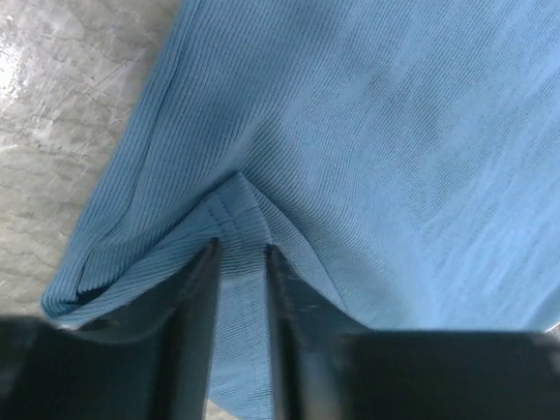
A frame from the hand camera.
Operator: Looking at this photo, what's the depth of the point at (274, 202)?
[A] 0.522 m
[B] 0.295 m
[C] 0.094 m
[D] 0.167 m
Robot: D
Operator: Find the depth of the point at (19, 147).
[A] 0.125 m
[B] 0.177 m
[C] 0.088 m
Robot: A
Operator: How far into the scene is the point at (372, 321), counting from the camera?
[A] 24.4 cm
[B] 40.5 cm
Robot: A
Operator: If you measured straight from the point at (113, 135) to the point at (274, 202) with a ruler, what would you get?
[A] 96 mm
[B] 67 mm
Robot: B
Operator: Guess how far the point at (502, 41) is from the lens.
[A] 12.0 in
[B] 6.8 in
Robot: B
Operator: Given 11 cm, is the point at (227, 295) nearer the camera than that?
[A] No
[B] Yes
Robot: A
